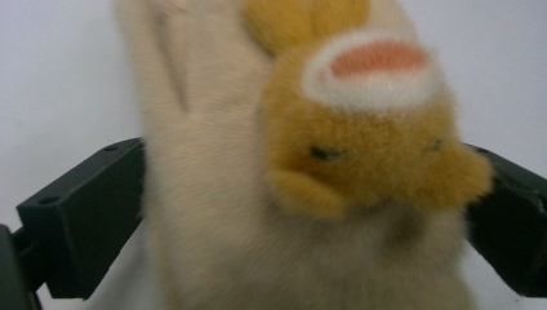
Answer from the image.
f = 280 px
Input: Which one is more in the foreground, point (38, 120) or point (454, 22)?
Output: Point (38, 120).
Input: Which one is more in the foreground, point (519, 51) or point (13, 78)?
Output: Point (13, 78).
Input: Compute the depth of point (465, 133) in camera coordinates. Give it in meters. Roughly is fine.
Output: 0.12 m.
